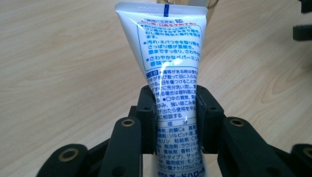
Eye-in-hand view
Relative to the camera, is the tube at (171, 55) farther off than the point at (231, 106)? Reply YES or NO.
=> NO
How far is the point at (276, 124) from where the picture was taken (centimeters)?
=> 22.7 centimeters
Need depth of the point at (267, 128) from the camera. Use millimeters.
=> 224 millimeters
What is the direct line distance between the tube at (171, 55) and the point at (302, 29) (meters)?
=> 0.253 meters
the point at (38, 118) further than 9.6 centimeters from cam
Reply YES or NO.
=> YES
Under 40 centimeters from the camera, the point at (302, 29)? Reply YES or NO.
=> YES
